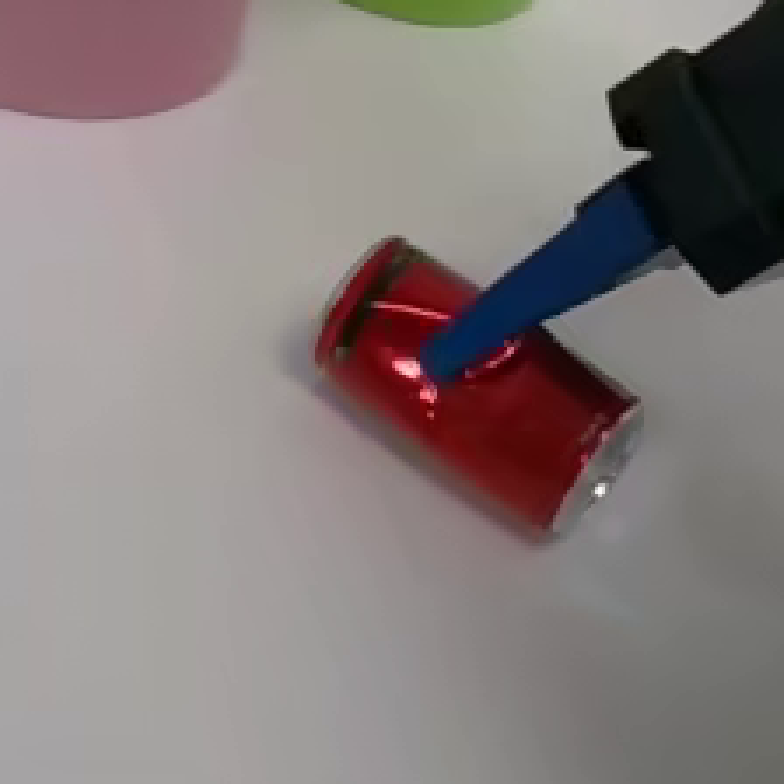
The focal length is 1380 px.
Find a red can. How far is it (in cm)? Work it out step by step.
Pixel: (533, 428)
Endpoints: (341, 291), (609, 481)
Apparent span = √((609 − 341)² + (481 − 291)²) = 329 px
Physical span ≈ 10.7 cm
Depth = focal length × physical span / apparent span = 1380 × 10.7 / 329 = 44.9 cm
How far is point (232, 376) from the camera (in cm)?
46.5
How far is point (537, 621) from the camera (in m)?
0.44
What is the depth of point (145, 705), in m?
0.38
